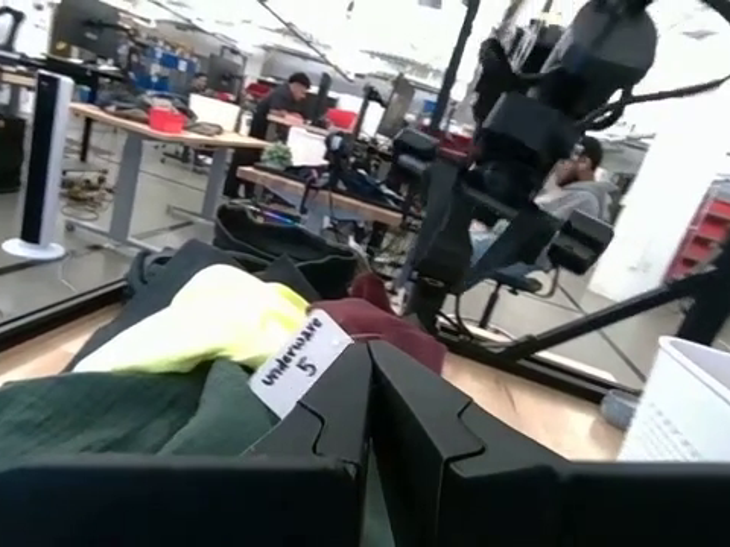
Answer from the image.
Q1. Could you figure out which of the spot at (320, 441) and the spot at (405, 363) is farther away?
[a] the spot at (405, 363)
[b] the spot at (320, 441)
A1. a

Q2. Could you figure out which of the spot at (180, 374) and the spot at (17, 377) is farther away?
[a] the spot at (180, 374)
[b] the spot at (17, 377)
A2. b

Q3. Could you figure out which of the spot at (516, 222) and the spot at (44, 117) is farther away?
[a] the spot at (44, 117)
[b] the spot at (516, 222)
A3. a

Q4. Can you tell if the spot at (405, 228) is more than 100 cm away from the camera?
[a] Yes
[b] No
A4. a

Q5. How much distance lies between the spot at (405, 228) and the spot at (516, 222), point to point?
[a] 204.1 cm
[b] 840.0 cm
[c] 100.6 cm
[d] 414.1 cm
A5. a

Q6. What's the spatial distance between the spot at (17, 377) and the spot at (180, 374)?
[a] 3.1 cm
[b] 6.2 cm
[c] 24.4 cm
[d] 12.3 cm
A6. c

